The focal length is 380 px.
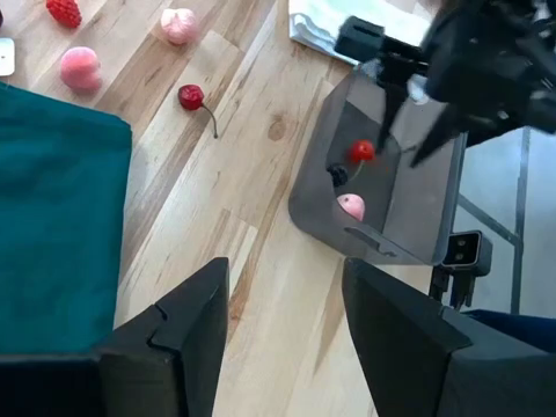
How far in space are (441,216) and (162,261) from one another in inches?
11.36

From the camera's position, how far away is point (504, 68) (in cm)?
26.2

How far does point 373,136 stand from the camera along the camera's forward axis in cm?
46.7

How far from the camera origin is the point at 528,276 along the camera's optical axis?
2332 millimetres

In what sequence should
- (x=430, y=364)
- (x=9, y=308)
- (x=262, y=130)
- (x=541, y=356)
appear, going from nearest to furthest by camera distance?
(x=541, y=356) → (x=430, y=364) → (x=9, y=308) → (x=262, y=130)

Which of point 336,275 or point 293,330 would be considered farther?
point 336,275

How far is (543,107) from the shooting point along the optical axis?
25.8 cm

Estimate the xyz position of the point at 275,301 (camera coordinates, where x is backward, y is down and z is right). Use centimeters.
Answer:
(-34.6, 8.6, -0.3)

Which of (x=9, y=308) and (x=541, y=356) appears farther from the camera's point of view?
(x=9, y=308)

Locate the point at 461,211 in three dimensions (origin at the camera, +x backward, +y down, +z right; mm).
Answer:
(-2143, 16, 1022)

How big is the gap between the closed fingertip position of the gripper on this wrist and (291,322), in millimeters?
255

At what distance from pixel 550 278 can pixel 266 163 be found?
108.76 inches

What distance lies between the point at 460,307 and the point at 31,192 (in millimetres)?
445

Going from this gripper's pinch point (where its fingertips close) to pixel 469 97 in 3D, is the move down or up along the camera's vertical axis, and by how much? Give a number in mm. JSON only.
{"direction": "up", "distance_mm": 102}

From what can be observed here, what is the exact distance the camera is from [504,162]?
8.279 ft

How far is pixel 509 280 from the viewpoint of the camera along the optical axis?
7.266 ft

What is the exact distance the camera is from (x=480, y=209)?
224.2 cm

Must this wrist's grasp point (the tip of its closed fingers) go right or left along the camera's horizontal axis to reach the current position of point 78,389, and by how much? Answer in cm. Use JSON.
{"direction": "left", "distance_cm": 2.3}

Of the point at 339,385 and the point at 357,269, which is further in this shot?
the point at 339,385

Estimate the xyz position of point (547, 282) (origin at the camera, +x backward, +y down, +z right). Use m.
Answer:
(-2.426, 0.463, 1.691)

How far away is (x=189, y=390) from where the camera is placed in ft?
0.209

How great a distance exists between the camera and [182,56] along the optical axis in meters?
0.359

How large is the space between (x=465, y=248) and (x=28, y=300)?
432 millimetres

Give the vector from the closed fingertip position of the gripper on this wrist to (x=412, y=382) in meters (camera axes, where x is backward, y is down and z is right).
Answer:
(0.039, 0.012, 0.021)

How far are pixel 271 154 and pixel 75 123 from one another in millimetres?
182

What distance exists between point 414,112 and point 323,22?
5.97 inches

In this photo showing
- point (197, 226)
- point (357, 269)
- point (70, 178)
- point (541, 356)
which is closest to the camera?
point (541, 356)
